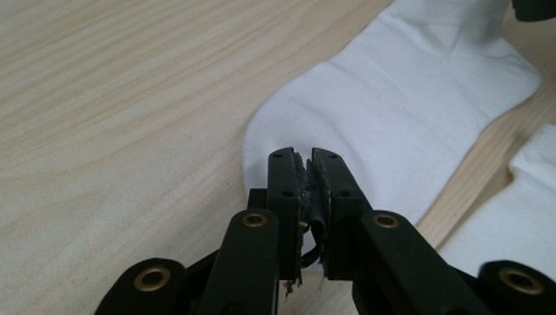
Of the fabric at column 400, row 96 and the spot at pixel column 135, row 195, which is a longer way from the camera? the fabric at column 400, row 96
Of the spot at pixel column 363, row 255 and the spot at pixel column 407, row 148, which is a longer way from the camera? the spot at pixel column 407, row 148
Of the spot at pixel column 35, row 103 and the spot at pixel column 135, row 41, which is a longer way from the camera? the spot at pixel column 135, row 41
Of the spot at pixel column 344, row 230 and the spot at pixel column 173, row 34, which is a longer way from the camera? the spot at pixel column 173, row 34
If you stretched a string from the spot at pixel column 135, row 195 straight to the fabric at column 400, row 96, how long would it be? 13.4 cm
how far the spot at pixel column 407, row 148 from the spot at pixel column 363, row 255 9.1 cm
